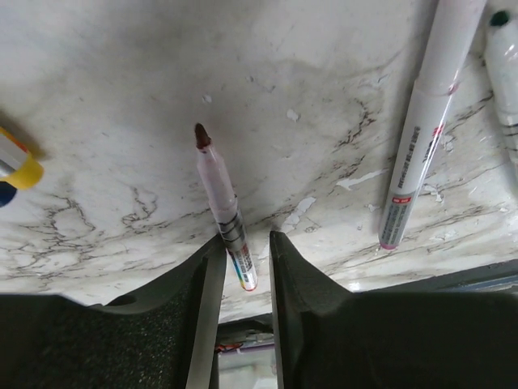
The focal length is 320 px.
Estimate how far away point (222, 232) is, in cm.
13.2
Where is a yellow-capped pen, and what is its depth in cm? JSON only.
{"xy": [23, 168], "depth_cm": 8.3}
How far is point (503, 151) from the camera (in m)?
0.112
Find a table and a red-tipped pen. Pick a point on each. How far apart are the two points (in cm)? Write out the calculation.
Table: at (324, 65), depth ≈ 7.5 cm
Red-tipped pen: at (217, 190), depth ≈ 10.6 cm
Offset in the image plane ≈ 4.1 cm
Depth offset = 10.6 - 7.5 = 3.1 cm
Distance = √(offset in the image plane² + depth offset²) = √(4.1² + 3.1²) = 5.1 cm
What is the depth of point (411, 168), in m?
0.099
